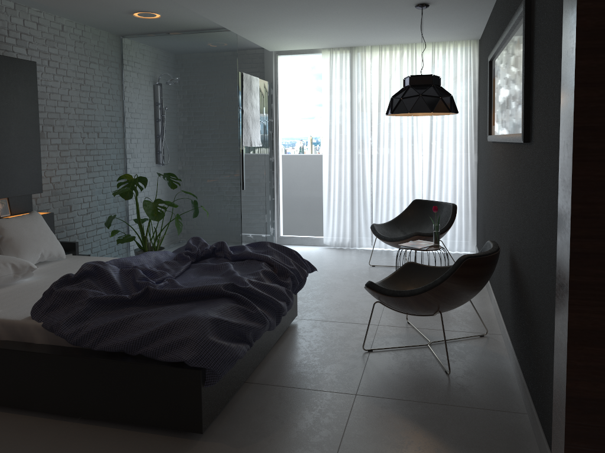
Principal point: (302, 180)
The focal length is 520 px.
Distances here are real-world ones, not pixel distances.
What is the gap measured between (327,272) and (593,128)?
4.55 meters

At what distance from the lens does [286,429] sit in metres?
2.46

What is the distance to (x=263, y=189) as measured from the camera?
638 centimetres

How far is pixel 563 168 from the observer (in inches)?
40.1

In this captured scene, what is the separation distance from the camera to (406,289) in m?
3.64

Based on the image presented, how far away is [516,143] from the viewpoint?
3.10 meters

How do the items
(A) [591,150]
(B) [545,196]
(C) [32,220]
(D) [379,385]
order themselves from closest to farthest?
(A) [591,150]
(B) [545,196]
(D) [379,385]
(C) [32,220]

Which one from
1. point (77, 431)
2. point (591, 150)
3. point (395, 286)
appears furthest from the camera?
point (395, 286)

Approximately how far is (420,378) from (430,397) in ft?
0.72

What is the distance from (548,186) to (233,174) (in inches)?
154

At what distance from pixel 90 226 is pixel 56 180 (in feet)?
2.30

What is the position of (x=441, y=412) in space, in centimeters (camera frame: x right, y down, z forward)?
(69, 116, 260)

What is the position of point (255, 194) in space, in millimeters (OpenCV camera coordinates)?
(-550, 168, 6106)

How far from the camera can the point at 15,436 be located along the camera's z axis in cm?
242

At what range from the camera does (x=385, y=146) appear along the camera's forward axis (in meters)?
6.37

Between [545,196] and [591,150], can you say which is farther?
[545,196]

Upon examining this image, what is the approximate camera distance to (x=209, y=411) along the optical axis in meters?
2.43

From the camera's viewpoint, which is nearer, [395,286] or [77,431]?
[77,431]

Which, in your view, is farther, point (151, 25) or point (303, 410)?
point (151, 25)

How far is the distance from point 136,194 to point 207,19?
1862mm

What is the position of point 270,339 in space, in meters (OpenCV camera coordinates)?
(-0.20, 1.02, 3.32)

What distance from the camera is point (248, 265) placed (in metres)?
3.34

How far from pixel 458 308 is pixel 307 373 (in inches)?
66.0
